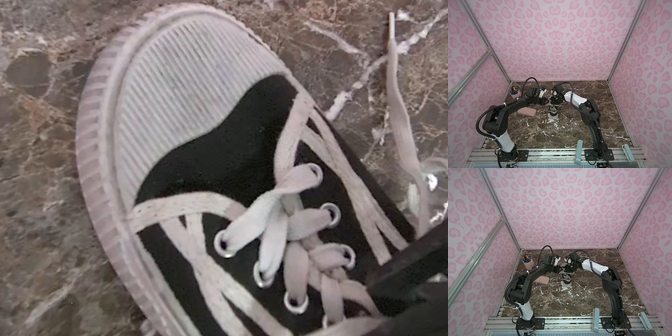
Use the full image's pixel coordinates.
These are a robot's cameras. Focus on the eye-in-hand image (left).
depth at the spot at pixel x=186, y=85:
154 mm
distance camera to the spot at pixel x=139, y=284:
151 mm
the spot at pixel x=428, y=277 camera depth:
121 mm
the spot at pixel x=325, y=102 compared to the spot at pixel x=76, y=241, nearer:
the spot at pixel x=76, y=241
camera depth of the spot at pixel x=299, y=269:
148 mm
